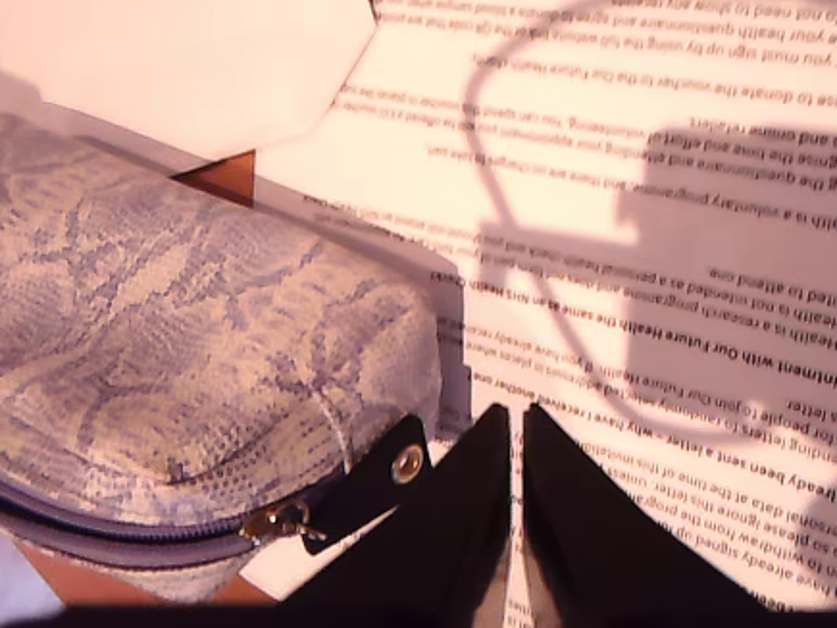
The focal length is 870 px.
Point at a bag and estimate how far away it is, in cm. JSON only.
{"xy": [139, 368], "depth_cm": 20.0}
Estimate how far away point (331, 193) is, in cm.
25.2
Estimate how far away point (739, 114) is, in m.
0.193
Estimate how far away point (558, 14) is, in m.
0.211
